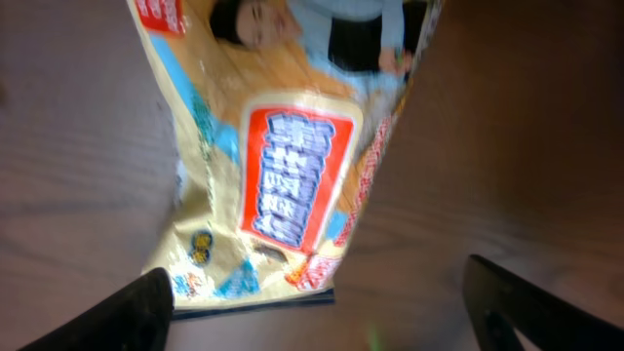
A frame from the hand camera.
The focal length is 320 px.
What's the camera depth reading for the cream snack packet?
[1] 0.064 metres [2] 0.211 metres [3] 0.116 metres [4] 0.035 metres
-> [3] 0.116 metres
What translation, sideways and vertical only, points the jaws at the cream snack packet?
[1] left: 0.009 metres, then down: 0.057 metres [2] left: 0.009 metres, then up: 0.057 metres
-> [2] left: 0.009 metres, then up: 0.057 metres
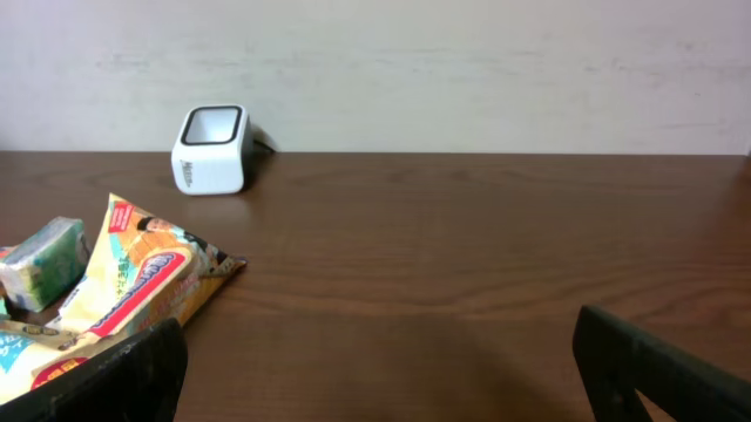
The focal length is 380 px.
What's the camera depth reading for the cream snack packet near (157, 270)?
[1] 0.136 metres [2] 0.593 metres [3] 0.284 metres
-> [3] 0.284 metres
